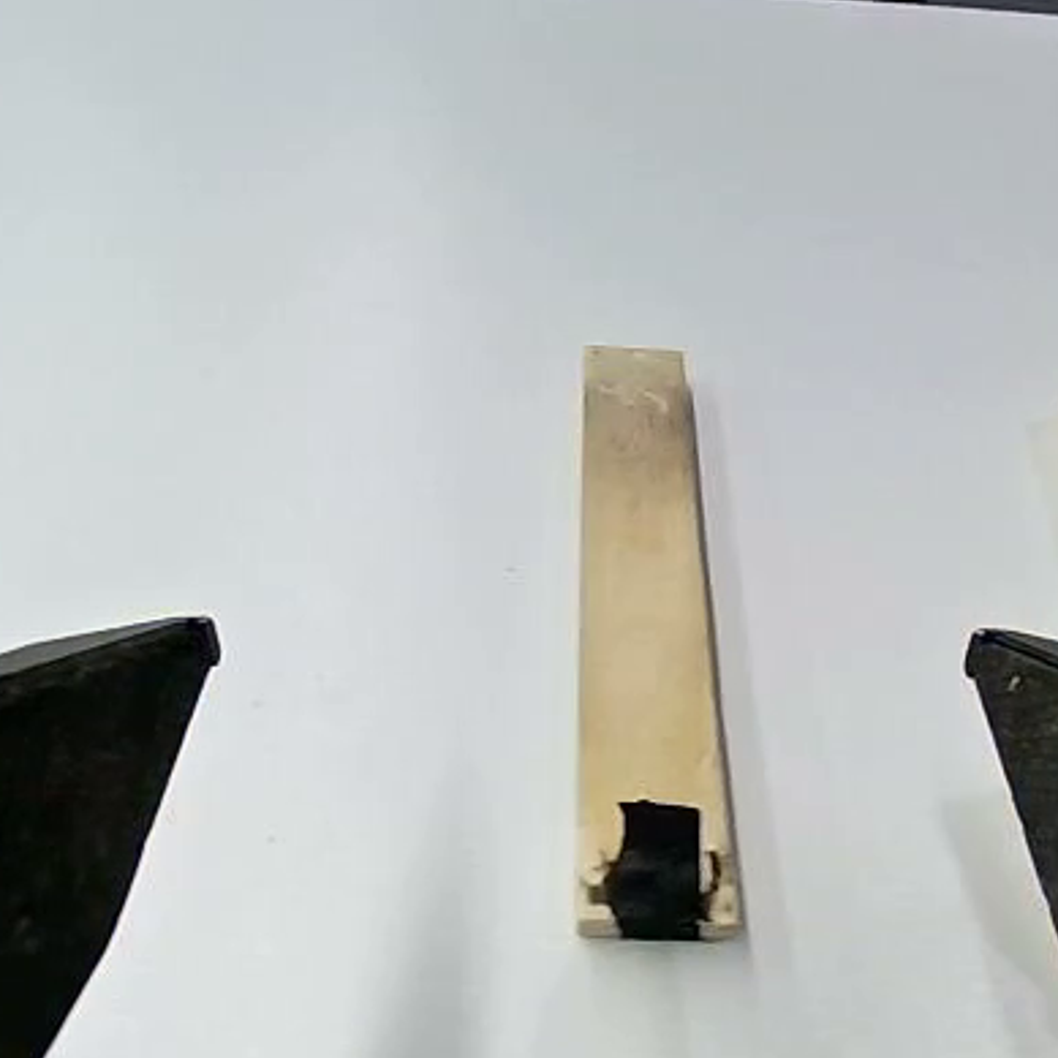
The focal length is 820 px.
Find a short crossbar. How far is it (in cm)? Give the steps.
Location: (643, 550)
Edges: (580, 643), (713, 643)
Size in pixels = 713 - 580 = 133 px
Real size ~ 2.5 cm
Distance from the camera = focal length * real size / size in pixels = 820 * 2.5 / 133 = 15.4 cm
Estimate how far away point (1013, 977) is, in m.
0.136
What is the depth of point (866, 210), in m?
0.269
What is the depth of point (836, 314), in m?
0.236
